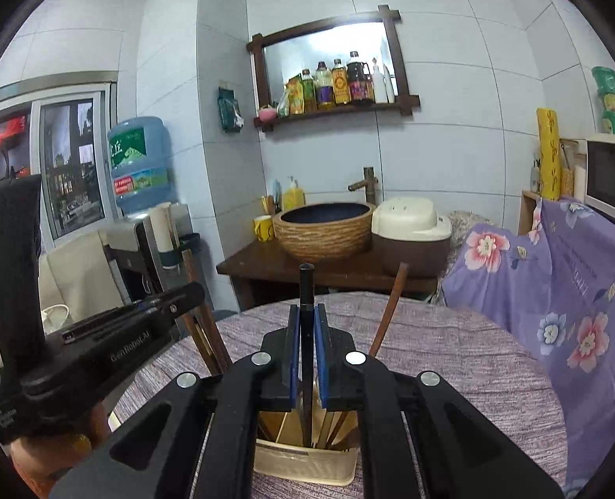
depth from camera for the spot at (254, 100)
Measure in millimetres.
1056 mm
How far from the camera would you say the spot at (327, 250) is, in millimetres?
759 mm
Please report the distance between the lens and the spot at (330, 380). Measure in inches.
2.8 in
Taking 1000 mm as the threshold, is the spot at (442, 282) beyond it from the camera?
no
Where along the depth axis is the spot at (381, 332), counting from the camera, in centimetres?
17.6 cm
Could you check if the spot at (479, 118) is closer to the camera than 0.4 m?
no
